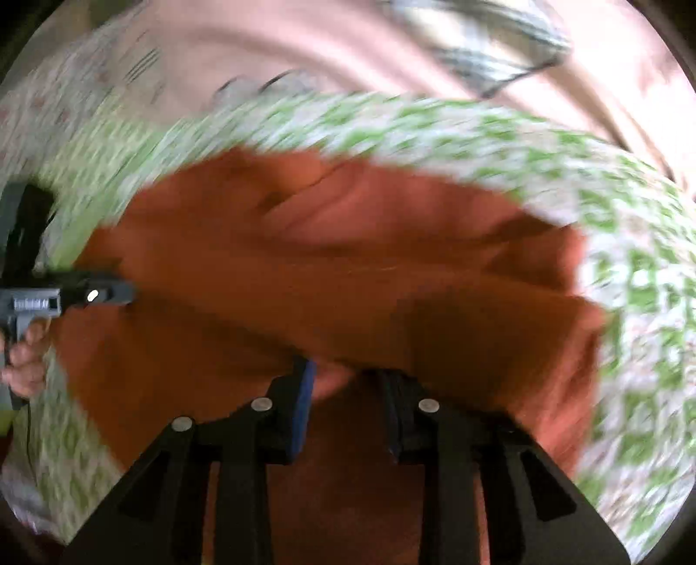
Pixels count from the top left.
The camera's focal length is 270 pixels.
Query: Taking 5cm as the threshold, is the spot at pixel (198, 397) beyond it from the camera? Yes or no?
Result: yes
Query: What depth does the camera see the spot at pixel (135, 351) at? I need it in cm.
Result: 14.7cm
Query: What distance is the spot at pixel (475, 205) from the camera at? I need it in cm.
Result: 13.6cm
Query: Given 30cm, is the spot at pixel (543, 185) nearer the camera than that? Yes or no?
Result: yes
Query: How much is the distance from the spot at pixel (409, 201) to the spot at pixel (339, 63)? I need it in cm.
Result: 22.7cm
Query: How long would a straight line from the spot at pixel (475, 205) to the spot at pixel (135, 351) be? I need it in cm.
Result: 24.6cm
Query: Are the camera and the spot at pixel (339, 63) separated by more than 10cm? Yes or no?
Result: yes
